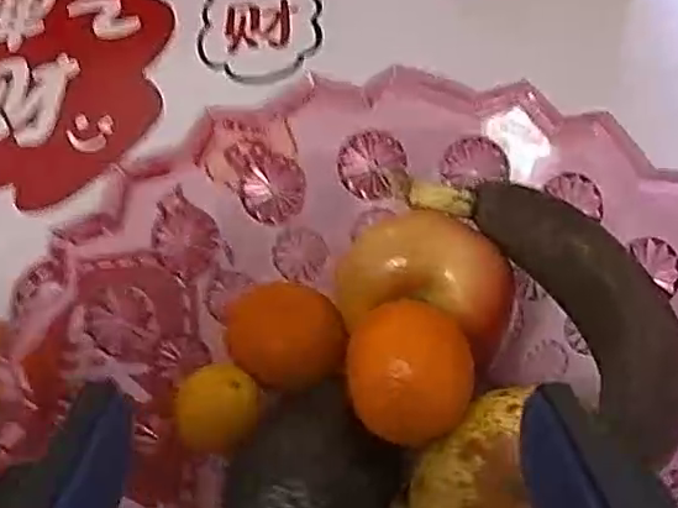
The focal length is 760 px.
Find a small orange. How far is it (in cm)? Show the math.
Location: (408, 370)
Edges: (410, 299), (410, 445)
Size in pixels = 445 - 299 = 146 px
Real size ≈ 4.5 cm
Distance = focal length · real size / size in pixels = 760 · 4.5 / 146 = 23.4 cm
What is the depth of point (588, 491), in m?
0.09
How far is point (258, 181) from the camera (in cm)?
30.8
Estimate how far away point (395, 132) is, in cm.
31.2
